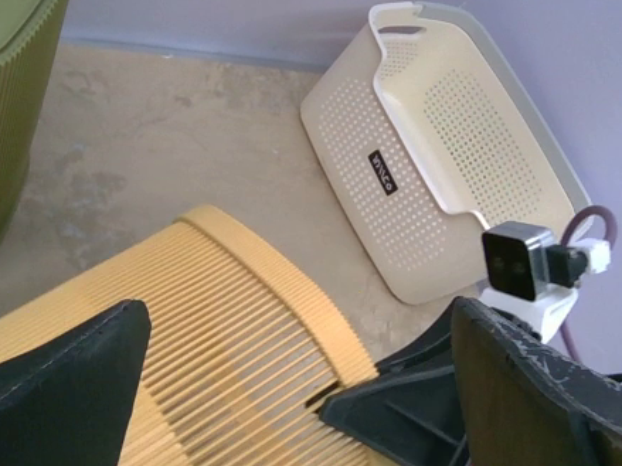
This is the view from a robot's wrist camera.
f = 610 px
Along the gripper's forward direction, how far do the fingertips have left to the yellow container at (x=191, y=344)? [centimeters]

roughly 7.2 cm

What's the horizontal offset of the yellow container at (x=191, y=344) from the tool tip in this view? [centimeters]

6.4 cm left

